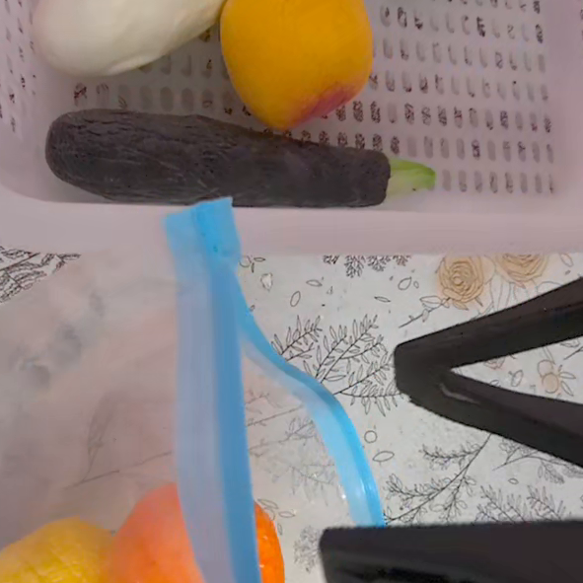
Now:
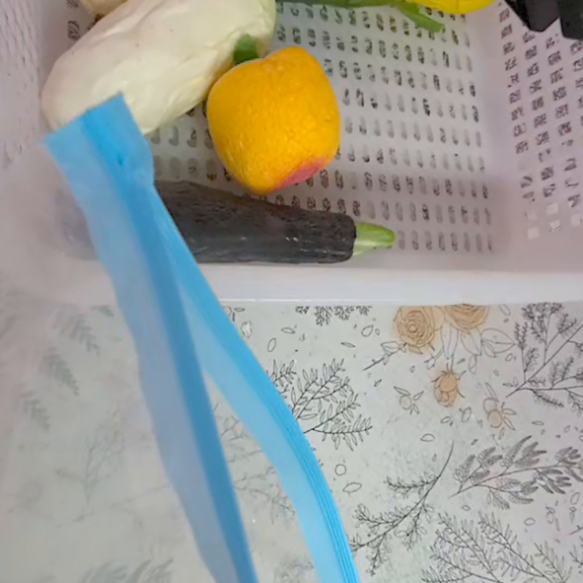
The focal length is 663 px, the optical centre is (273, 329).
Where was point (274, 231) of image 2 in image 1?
[296, 171]
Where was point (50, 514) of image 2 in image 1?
[53, 477]
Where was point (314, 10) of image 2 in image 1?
out of view
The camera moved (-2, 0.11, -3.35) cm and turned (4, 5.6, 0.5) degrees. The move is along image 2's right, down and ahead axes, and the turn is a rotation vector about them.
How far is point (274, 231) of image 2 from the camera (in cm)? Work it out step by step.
Same point in image 1: (296, 171)
Lens distortion: small, but non-square pixels can throw off triangulation
Estimated depth ~ 32.5 cm
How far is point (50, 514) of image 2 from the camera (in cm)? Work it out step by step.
Same point in image 1: (53, 477)
Lens distortion: small, but non-square pixels can throw off triangulation
Estimated depth ~ 30.6 cm
